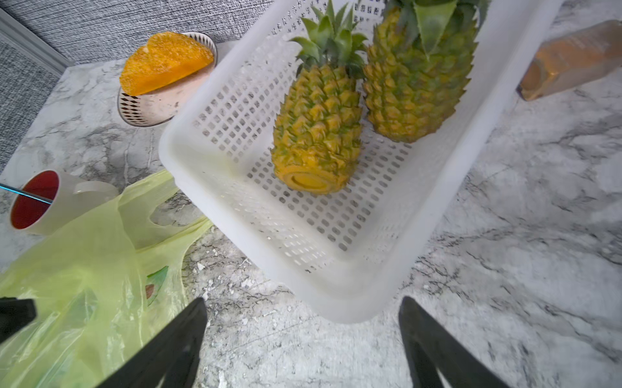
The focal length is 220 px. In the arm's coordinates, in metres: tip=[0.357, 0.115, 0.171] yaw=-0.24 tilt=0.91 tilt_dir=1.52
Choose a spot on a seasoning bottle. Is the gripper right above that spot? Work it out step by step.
Seasoning bottle: at (554, 71)
Where the gripper would land: (323, 305)
Gap right in the picture: about 0.243 m
Gap up in the picture: about 0.207 m
Picture right, in the arm's axes = (cos(yaw), sin(yaw)) = (cos(-0.24), sin(-0.24)) = (0.971, -0.238)
Picture up, in the arm's axes = (-sin(yaw), cos(yaw)) = (0.238, 0.971)
Move = gap right * picture right + gap up * picture up = 0.243 * (0.971, -0.238) + 0.207 * (0.238, 0.971) = (0.285, 0.143) m
Goal = tip + move = (0.357, 0.115) + (0.285, 0.143) = (0.642, 0.258) m
Distance to move = sqrt(0.285^2 + 0.143^2) = 0.319 m
Lined up (within 0.02 m)? 0.319 >= 0.02, so no
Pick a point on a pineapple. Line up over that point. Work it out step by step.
Pineapple: at (316, 150)
Where the gripper would land: (323, 305)
Gap right in the picture: about -0.003 m
Gap up in the picture: about 0.118 m
Picture right, in the arm's axes = (cos(yaw), sin(yaw)) = (cos(-0.24), sin(-0.24)) = (0.971, -0.238)
Picture up, in the arm's axes = (-sin(yaw), cos(yaw)) = (0.238, 0.971)
Move = gap right * picture right + gap up * picture up = -0.003 * (0.971, -0.238) + 0.118 * (0.238, 0.971) = (0.025, 0.115) m
Goal = tip + move = (0.357, 0.115) + (0.025, 0.115) = (0.382, 0.230) m
Distance to move = sqrt(0.025^2 + 0.115^2) = 0.118 m
Already lined up (within 0.02 m)? 0.118 >= 0.02, so no
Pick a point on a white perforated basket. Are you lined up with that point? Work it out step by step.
White perforated basket: at (340, 244)
Where the gripper would land: (323, 305)
Gap right in the picture: about 0.007 m
Gap up in the picture: about 0.056 m
Picture right, in the arm's axes = (cos(yaw), sin(yaw)) = (cos(-0.24), sin(-0.24)) = (0.971, -0.238)
Picture up, in the arm's axes = (-sin(yaw), cos(yaw)) = (0.238, 0.971)
Move = gap right * picture right + gap up * picture up = 0.007 * (0.971, -0.238) + 0.056 * (0.238, 0.971) = (0.020, 0.053) m
Goal = tip + move = (0.357, 0.115) + (0.020, 0.053) = (0.377, 0.168) m
Distance to move = sqrt(0.020^2 + 0.053^2) = 0.057 m
Lined up (within 0.02 m)? 0.057 >= 0.02, so no
